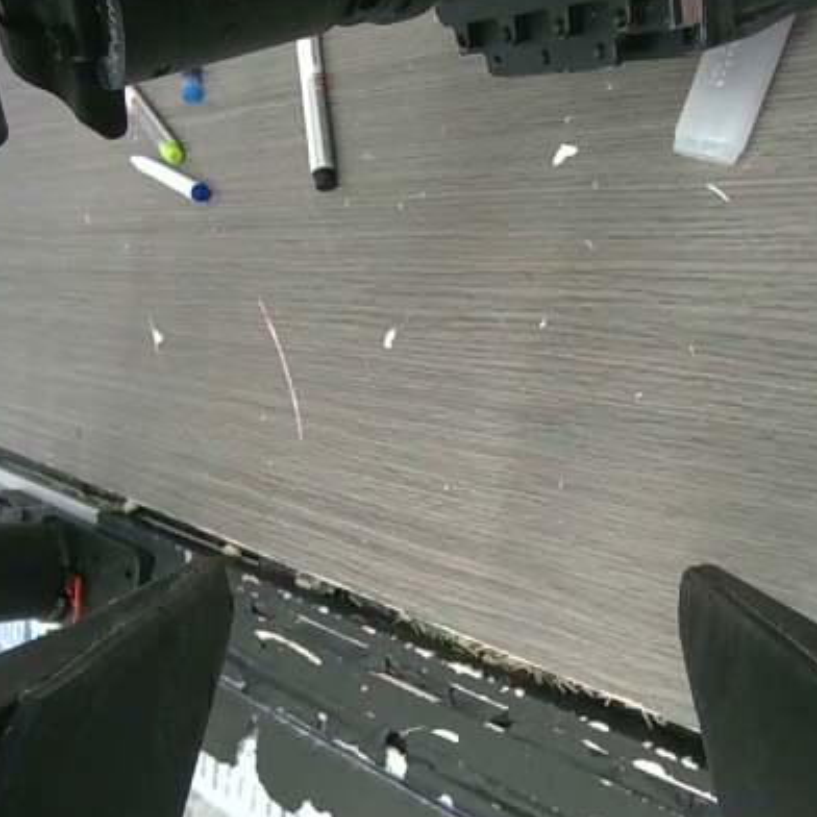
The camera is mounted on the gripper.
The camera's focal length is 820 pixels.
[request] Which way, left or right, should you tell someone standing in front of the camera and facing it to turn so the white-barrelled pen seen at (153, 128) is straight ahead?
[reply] right
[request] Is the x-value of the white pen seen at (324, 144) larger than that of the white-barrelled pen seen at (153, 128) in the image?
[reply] yes
